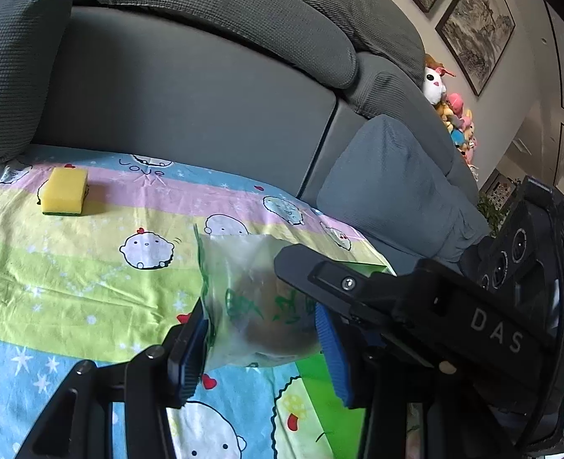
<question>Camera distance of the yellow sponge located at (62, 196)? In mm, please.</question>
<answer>In camera coordinates, the yellow sponge located at (62, 196) has a depth of 242 millimeters.</answer>
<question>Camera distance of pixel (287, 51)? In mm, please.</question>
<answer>In camera coordinates, pixel (287, 51) has a depth of 499 millimeters.</answer>
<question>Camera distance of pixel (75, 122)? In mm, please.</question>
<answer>In camera coordinates, pixel (75, 122) has a depth of 374 millimeters.</answer>
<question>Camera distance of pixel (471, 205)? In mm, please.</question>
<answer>In camera coordinates, pixel (471, 205) has a depth of 1121 millimeters.</answer>
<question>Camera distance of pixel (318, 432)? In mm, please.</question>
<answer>In camera coordinates, pixel (318, 432) has a depth of 197 millimeters.</answer>
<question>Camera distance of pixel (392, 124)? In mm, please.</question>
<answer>In camera coordinates, pixel (392, 124) has a depth of 593 millimeters.</answer>
